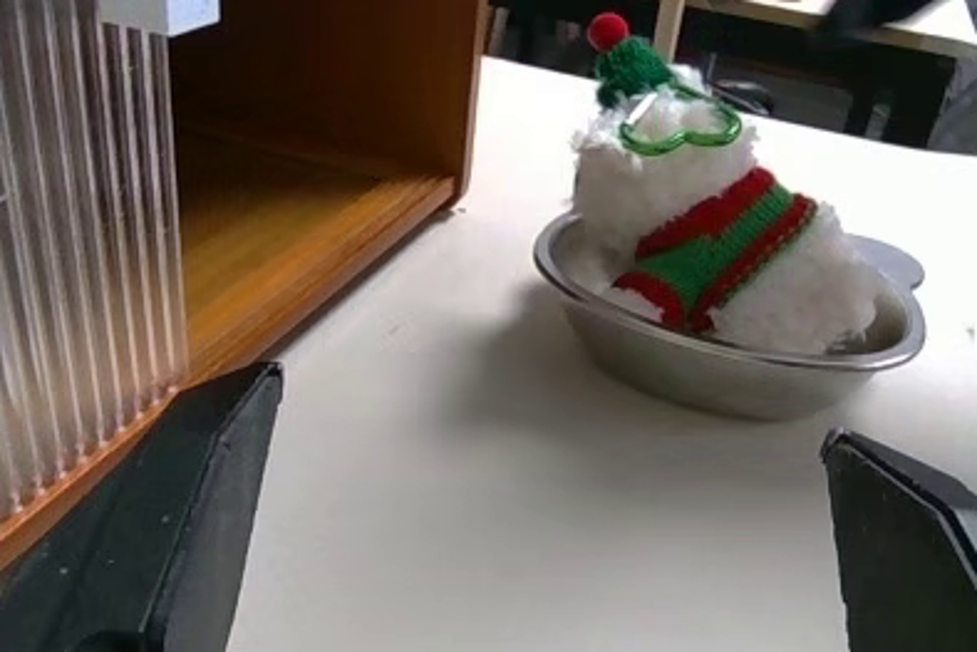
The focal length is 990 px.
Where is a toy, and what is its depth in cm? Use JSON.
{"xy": [712, 251], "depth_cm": 34.8}
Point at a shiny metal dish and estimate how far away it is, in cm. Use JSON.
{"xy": [707, 375], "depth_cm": 34.1}
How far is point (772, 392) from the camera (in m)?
0.342
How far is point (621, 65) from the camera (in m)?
0.357
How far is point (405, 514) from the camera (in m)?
0.292
